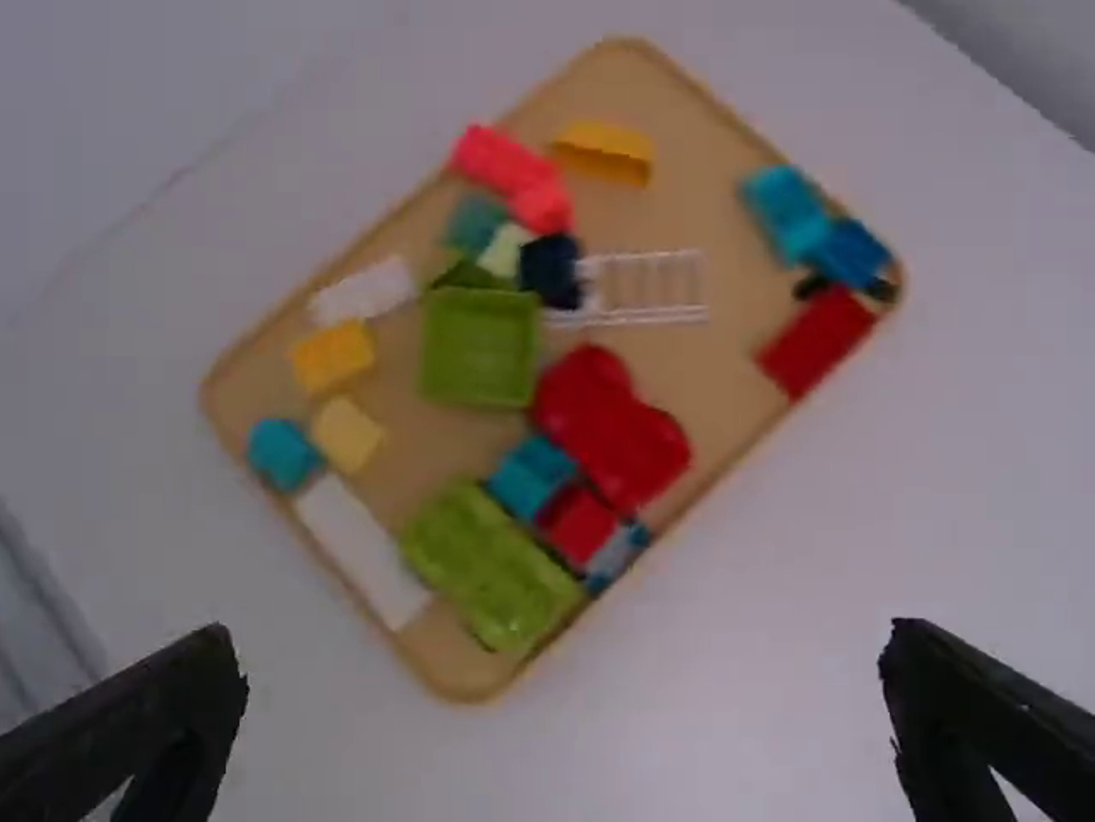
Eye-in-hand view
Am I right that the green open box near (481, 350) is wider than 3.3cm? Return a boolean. True
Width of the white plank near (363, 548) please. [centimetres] Approx. 3.4cm.
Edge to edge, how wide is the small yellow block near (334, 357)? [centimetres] Approx. 4.9cm.
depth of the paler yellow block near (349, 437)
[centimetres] Approx. 39.0cm.
